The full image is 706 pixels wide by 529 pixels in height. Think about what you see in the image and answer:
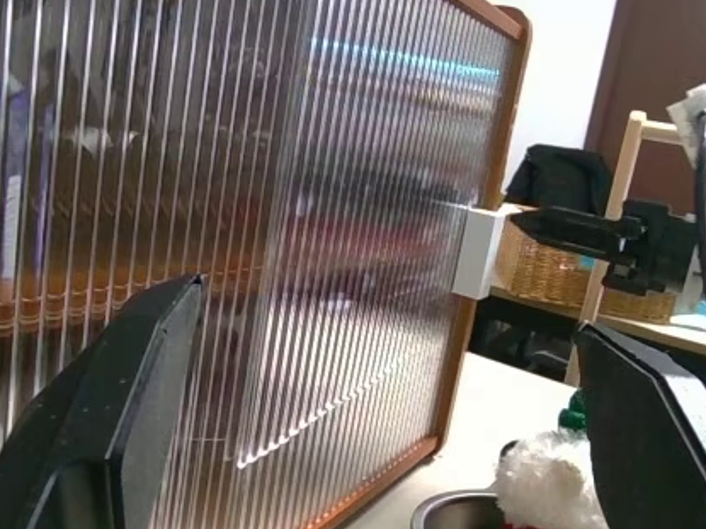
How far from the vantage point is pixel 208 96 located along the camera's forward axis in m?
0.22

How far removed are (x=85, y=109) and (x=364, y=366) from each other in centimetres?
23.1

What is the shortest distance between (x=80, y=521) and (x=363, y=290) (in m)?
0.28

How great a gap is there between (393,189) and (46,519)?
294 mm

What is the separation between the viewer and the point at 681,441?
0.260ft

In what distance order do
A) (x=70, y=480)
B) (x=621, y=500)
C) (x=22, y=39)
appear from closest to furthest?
(x=70, y=480) < (x=621, y=500) < (x=22, y=39)

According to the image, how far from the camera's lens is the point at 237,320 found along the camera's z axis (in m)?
0.27

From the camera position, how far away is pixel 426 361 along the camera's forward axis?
17.93 inches

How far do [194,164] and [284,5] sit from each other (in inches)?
2.72

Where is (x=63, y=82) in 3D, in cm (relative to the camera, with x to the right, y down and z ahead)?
(-7.8, -4.9, 17.9)

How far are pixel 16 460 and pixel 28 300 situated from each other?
13.0 centimetres

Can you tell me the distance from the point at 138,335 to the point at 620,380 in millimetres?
67

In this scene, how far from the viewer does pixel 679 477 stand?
0.259ft

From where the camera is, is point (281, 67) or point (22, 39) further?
point (281, 67)

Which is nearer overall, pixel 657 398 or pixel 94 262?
pixel 657 398

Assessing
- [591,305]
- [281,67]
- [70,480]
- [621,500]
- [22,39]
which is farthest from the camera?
[591,305]

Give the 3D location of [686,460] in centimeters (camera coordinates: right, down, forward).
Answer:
(3.9, 2.3, 7.8)

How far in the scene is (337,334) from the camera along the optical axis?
34.0 cm

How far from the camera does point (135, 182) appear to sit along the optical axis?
0.21 metres

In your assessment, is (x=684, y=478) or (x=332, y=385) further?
(x=332, y=385)

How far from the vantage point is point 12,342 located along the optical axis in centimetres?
18.5

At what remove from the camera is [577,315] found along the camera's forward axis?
45.38 inches

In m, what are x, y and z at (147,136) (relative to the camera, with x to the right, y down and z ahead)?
(-0.064, -0.040, 0.207)
